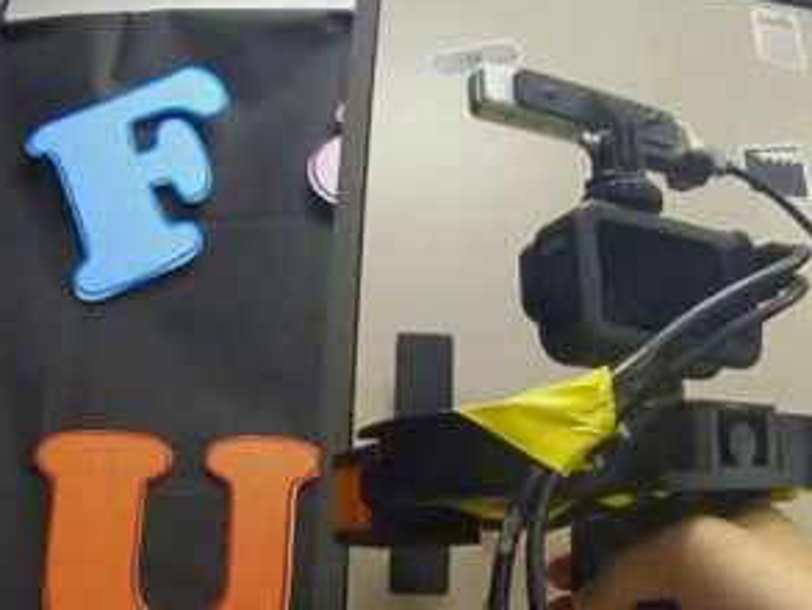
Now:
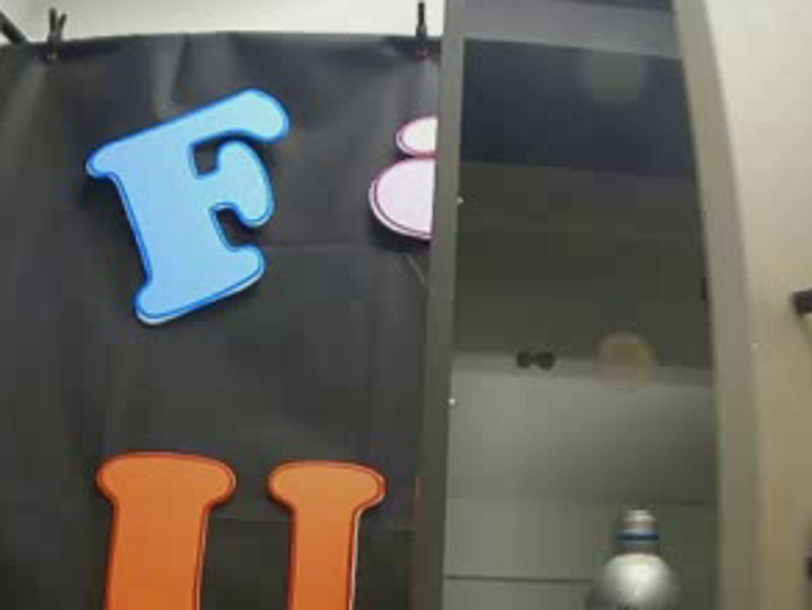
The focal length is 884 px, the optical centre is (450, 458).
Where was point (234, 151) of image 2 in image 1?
[173, 127]
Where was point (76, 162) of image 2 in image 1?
[16, 141]
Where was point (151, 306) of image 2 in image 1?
[89, 283]
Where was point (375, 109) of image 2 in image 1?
[315, 84]
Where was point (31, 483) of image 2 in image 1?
out of view
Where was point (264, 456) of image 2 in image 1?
[201, 431]
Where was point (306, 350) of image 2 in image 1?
[242, 325]
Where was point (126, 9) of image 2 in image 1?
out of view
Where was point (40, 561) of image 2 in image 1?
out of view
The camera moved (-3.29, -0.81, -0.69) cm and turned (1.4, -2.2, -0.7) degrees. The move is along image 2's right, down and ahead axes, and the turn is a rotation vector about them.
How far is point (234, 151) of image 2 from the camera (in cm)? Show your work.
Match in image 1: (173, 127)
Lens distortion: too large to triangulate
Depth: about 112.0 cm
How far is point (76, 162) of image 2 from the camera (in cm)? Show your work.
Match in image 1: (16, 141)
Lens distortion: too large to triangulate
Depth: about 108.7 cm
